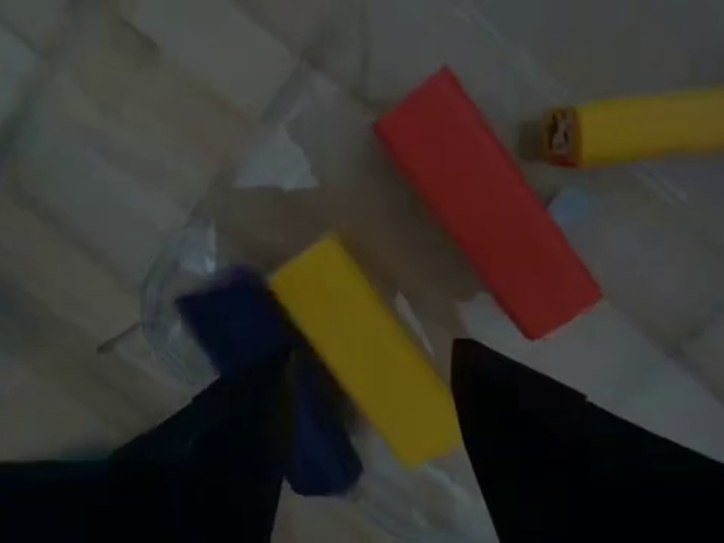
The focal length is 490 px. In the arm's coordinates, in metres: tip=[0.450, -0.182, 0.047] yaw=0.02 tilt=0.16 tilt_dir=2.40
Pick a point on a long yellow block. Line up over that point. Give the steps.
Long yellow block: pixel (377, 362)
Where the gripper would land: (379, 312)
Error right in the picture ≈ 0.000 m
Error up in the picture ≈ -0.016 m
Picture right, in the arm's axes = (cos(yaw), sin(yaw)) = (cos(0.02), sin(0.02)) = (1.000, 0.020)
Picture up, in the arm's axes = (-sin(yaw), cos(yaw)) = (-0.020, 1.000)
Move = error right · picture right + error up · picture up = 0.000 · (1.000, 0.020) + (-0.016) · (-0.020, 1.000) = (0.000, -0.016) m
New position = tip + move = (0.450, -0.182) + (0.000, -0.016) = (0.450, -0.198) m
Distance to move = √(0.000² + (-0.016)²) = 0.016 m
Lined up before moving (within 0.02 m)? 0.016 < 0.02, so yes
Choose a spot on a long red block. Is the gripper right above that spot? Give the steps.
Long red block: pixel (454, 160)
Where the gripper would land: (379, 312)
Error right in the picture ≈ 0.018 m
Error up in the picture ≈ 0.042 m
Picture right, in the arm's axes = (cos(yaw), sin(yaw)) = (cos(0.02), sin(0.02)) = (1.000, 0.020)
Picture up, in the arm's axes = (-sin(yaw), cos(yaw)) = (-0.020, 1.000)
Move = error right · picture right + error up · picture up = 0.018 · (1.000, 0.020) + 0.042 · (-0.020, 1.000) = (0.017, 0.042) m
New position = tip + move = (0.450, -0.182) + (0.017, 0.042) = (0.467, -0.140) m
Distance to move = √(0.017² + 0.042²) = 0.045 m
Lined up (within 0.02 m)? 0.045 ≥ 0.02, so no
